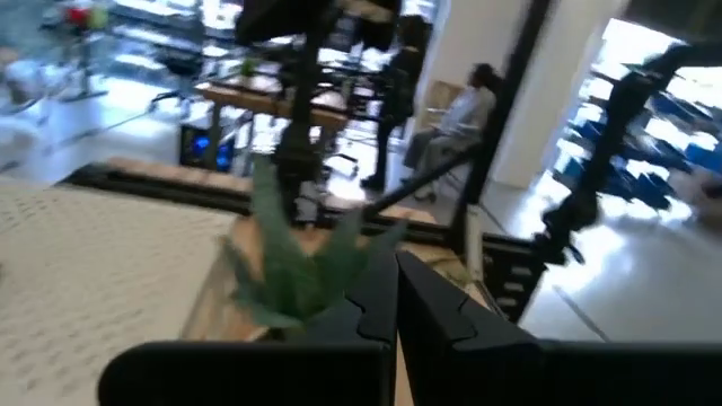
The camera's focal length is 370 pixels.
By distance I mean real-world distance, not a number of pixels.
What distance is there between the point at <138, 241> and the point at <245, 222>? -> Approx. 391 mm.
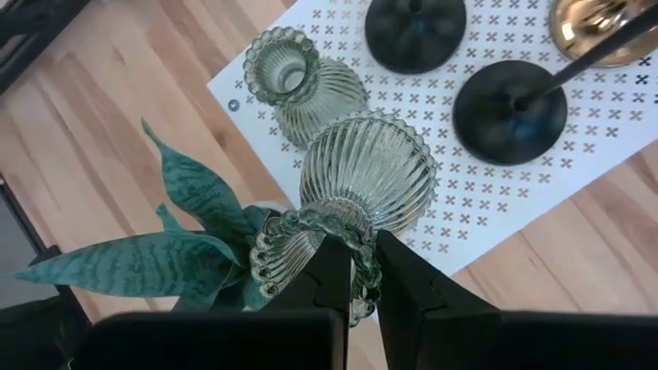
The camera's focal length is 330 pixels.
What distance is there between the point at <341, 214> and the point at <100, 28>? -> Approx. 548 mm.
